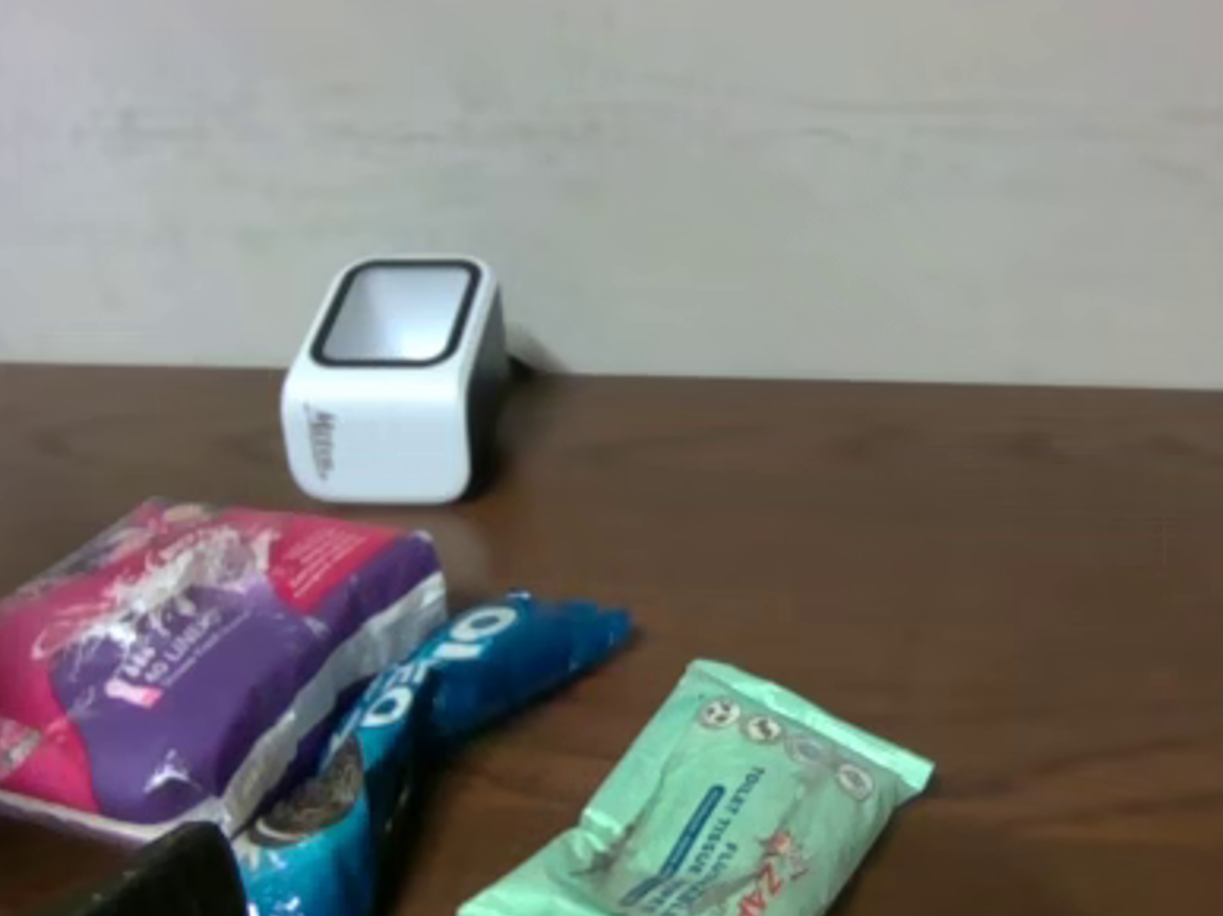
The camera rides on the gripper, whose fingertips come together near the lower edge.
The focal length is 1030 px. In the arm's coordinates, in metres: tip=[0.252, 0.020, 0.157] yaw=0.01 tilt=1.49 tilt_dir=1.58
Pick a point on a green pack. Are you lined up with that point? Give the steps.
Green pack: pixel (674, 895)
Going straight down, the gripper lands: below the image
Offset right in the image ≈ -0.019 m
Offset up in the image ≈ 0.114 m
Image right, in the arm's axes = (cos(yaw), sin(yaw)) = (cos(0.01), sin(0.01)) = (1.000, 0.010)
Image up, in the arm's axes = (-sin(yaw), cos(yaw)) = (-0.010, 1.000)
Move = offset right × image right + offset up × image up = -0.019 × (1.000, 0.010) + 0.114 × (-0.010, 1.000) = (-0.020, 0.114) m
New position = tip + move = (0.252, 0.020) + (-0.020, 0.114) = (0.232, 0.134) m
Length of the move = √((-0.020)² + 0.114²) = 0.116 m
Lined up (within 0.02 m)? 0.116 ≥ 0.02, so no
